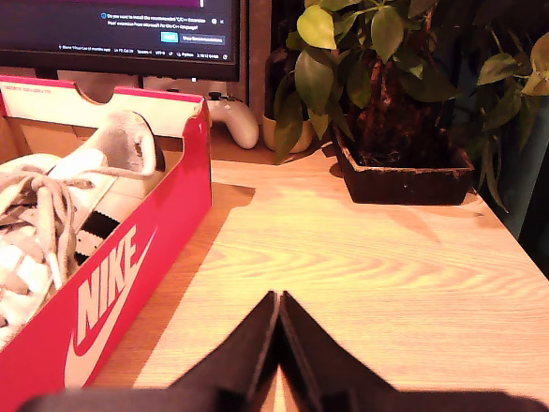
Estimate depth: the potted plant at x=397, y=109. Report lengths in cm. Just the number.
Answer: 46.5
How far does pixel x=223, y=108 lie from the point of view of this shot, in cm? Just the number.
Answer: 55.0
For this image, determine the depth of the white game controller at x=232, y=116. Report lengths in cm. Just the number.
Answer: 54.7
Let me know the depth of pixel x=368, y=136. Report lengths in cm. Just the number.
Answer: 48.0
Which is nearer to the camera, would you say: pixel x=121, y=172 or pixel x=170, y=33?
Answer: pixel x=121, y=172
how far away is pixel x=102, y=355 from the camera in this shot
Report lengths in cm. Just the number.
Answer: 25.4
